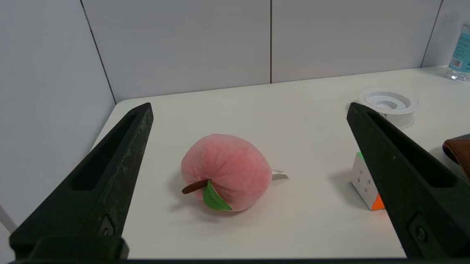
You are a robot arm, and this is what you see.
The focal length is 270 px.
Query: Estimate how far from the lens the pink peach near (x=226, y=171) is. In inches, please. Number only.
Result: 12.8
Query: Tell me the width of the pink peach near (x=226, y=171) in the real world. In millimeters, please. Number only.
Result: 110
